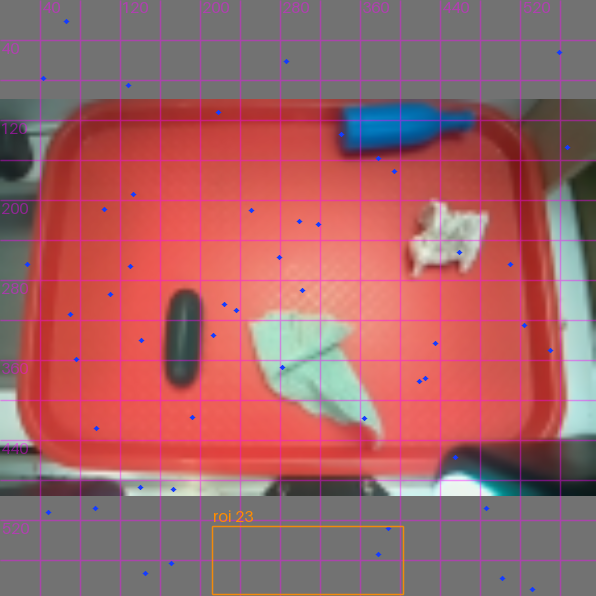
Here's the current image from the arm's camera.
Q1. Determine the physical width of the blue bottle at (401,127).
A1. 3.5 cm

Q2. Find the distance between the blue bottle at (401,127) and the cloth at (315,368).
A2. 20.5 cm

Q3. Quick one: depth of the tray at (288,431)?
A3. 29.3 cm

